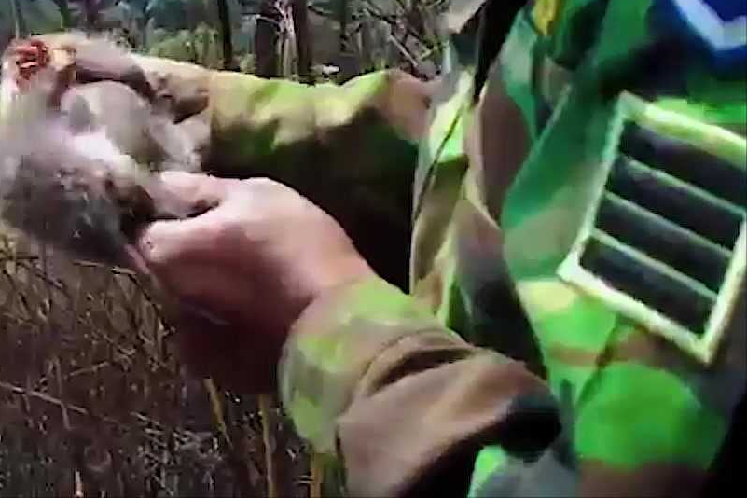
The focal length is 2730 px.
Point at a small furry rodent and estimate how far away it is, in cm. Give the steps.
Location: (77, 152)
Edge pixels: (32, 37), (123, 267)
Apparent size = sqrt((123 - 32)^2 + (267 - 37)^2) = 247 px
True size: about 15.0 cm
Depth = focal length * true size / apparent size = 2730 * 15.0 / 247 = 165.8 cm
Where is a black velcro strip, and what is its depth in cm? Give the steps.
Location: (648, 285)
Edge pixels: (585, 250), (708, 319)
Apparent size = sqrt((708 - 585)^2 + (319 - 250)^2) = 141 px
True size: about 6.5 cm
Depth = focal length * true size / apparent size = 2730 * 6.5 / 141 = 125.9 cm
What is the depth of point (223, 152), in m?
1.79
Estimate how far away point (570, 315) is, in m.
1.29
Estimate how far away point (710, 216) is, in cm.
124.6
